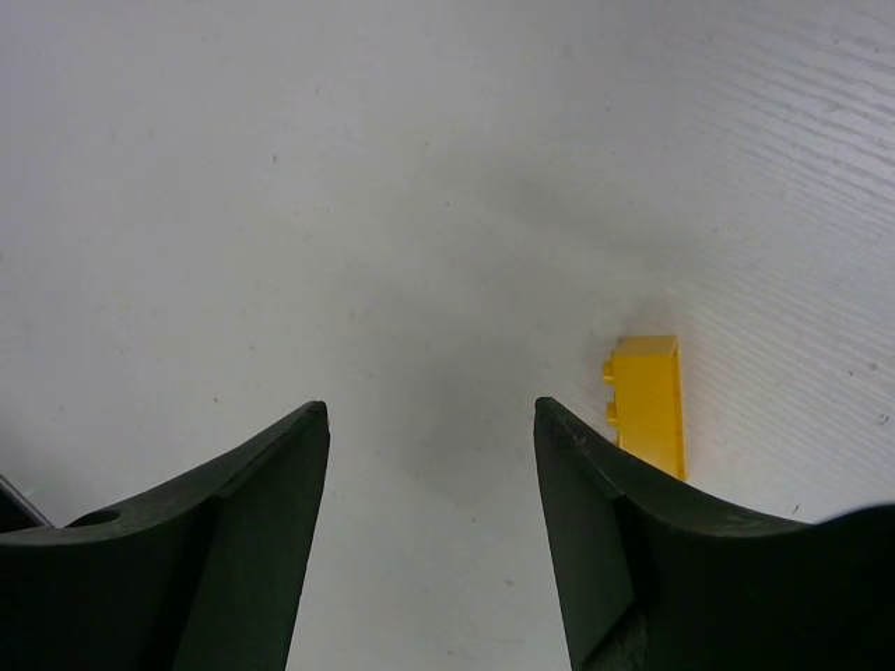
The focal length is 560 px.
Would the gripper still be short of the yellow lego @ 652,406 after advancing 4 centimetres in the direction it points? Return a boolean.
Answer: False
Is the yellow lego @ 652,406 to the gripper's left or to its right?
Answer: Right
